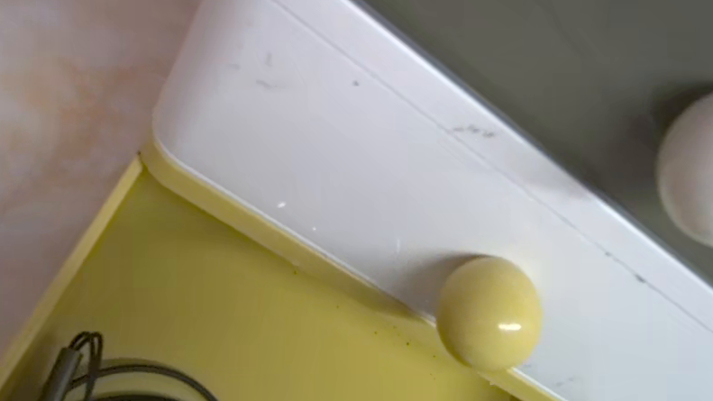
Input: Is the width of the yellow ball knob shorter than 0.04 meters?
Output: yes
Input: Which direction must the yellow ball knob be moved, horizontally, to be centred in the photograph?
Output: left
